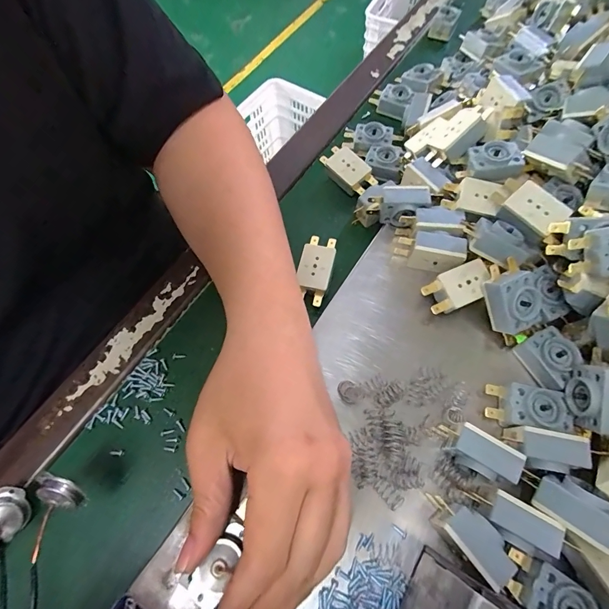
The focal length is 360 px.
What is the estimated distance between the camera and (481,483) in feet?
0.665

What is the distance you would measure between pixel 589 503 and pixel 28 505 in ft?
1.090

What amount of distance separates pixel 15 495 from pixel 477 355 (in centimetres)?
32.2

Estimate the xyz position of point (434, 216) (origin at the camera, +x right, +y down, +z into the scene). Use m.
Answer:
(0.100, -0.067, 0.272)

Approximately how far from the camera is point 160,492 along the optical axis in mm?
240

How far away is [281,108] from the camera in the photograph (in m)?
1.231

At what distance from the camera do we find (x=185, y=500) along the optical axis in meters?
0.237

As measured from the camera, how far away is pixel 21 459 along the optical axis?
0.247m

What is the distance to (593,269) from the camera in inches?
8.58

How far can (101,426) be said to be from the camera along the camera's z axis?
0.260 m

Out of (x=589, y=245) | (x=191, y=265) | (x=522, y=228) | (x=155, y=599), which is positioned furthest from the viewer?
(x=191, y=265)

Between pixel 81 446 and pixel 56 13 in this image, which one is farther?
pixel 81 446

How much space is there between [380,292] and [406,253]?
0.038m

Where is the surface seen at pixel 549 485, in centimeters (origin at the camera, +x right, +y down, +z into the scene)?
(13.5, 9.9, 19.5)

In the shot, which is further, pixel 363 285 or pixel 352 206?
pixel 352 206

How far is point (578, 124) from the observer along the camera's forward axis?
0.272 meters

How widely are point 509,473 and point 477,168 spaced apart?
212mm

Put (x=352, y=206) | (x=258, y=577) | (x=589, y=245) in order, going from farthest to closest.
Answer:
(x=352, y=206), (x=589, y=245), (x=258, y=577)

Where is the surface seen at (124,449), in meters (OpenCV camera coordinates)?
(-0.127, 0.103, 0.253)

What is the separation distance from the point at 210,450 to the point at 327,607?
0.361ft

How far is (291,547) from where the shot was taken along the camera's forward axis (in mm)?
153

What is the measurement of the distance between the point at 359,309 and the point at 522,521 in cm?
15.6

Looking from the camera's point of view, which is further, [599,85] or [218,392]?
[599,85]
